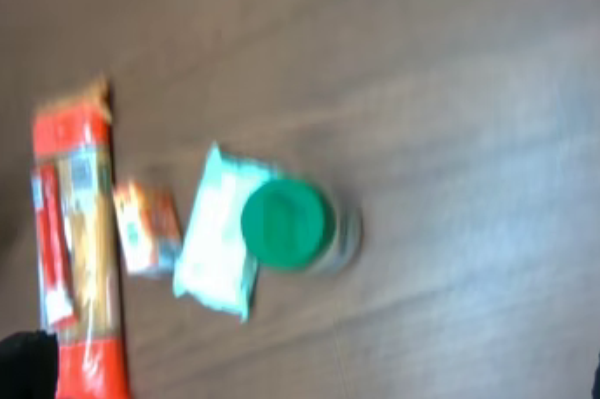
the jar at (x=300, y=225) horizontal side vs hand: left
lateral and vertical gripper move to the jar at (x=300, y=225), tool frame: 2.1 cm to the left, 13.4 cm down
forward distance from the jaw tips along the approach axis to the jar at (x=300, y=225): 26.3 cm
